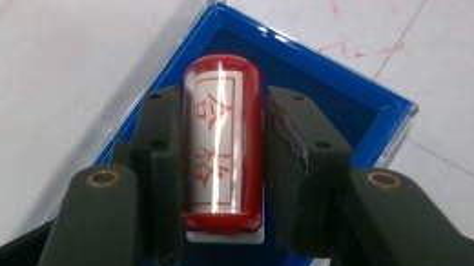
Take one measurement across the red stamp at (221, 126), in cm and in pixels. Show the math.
True span ≈ 5.1 cm
Edge pixels: (221, 55), (221, 241)
Span in pixels = 241 - 55 = 186 px
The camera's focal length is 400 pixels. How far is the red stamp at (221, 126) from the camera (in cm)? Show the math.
Depth = focal length × true span / span in pixels = 400 × 5.1 / 186 = 11.0 cm
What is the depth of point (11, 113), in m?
0.176
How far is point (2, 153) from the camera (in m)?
0.172
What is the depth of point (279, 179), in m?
0.097
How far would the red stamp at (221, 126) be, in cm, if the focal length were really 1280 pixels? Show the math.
Depth = focal length × true span / span in pixels = 1280 × 5.1 / 186 = 35.1 cm
